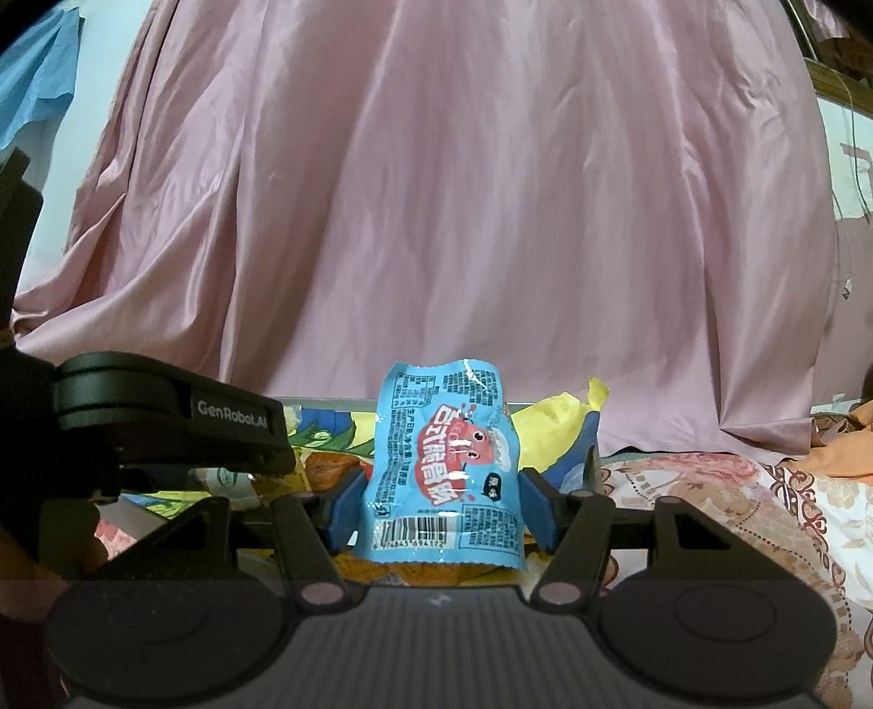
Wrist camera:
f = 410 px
The width across the light-blue snack pouch at (441, 498) works out to 0.049 meters.
The estimated depth of the light-blue snack pouch at (441, 498) from the camera is 0.123 meters.
